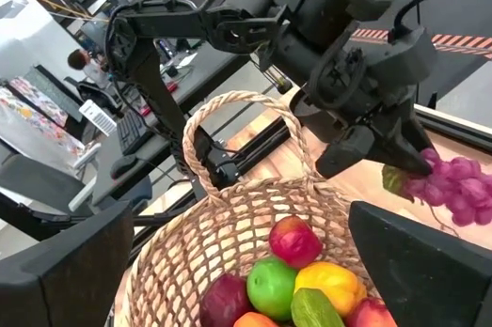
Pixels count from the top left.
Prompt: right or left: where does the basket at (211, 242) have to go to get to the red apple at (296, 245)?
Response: right

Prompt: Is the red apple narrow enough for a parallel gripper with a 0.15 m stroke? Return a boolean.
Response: true

